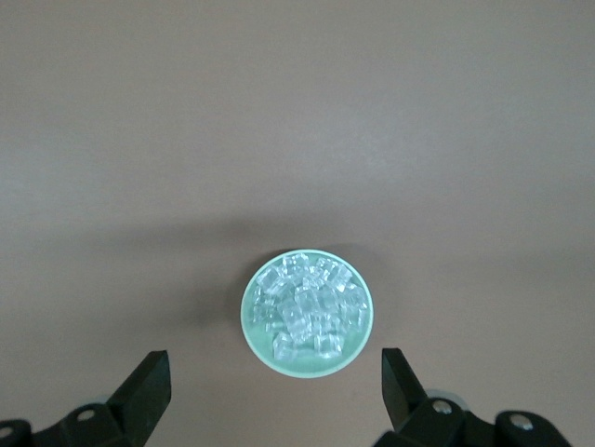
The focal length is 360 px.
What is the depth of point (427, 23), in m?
0.383
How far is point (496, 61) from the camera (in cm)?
38.7
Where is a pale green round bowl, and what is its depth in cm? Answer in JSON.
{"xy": [312, 367], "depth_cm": 38.0}
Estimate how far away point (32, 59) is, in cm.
38.6
